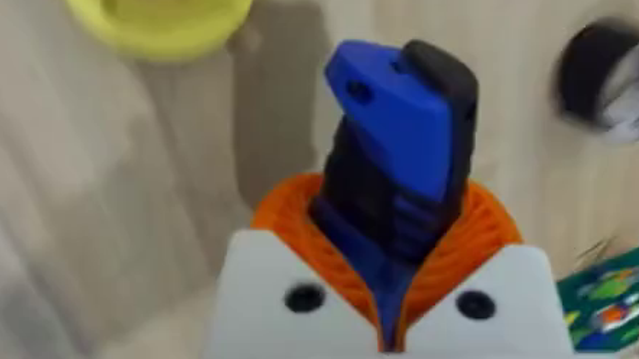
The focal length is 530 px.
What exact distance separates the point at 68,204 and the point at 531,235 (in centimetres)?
36.7

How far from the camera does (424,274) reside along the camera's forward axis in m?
0.150

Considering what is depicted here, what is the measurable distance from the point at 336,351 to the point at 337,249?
50 millimetres

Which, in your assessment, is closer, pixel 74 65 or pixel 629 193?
pixel 74 65

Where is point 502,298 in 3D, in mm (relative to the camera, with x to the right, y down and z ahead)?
(47, 31, 135)

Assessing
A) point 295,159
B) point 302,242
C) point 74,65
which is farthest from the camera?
point 295,159

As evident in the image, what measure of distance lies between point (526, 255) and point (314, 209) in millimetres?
69

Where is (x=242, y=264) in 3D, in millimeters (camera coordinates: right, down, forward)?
(-21, 23, 147)

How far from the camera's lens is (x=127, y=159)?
305 millimetres

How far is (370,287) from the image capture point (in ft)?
0.566

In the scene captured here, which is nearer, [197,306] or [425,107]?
[425,107]

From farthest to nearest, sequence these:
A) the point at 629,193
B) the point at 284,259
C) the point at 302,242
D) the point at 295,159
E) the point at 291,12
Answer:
the point at 629,193 > the point at 295,159 > the point at 291,12 > the point at 302,242 > the point at 284,259

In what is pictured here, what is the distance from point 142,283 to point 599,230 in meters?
0.414

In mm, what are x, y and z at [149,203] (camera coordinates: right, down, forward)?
(-98, 14, 322)

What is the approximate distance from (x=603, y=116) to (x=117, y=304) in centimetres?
34.8

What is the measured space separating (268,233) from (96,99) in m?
0.171

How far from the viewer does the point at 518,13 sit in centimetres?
34.8

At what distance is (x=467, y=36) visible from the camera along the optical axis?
0.343m

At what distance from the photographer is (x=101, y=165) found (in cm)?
30.2

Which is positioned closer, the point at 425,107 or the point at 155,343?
the point at 425,107

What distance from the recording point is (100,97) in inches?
11.19

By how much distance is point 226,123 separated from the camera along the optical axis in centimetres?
31.4

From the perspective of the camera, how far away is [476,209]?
0.165 meters
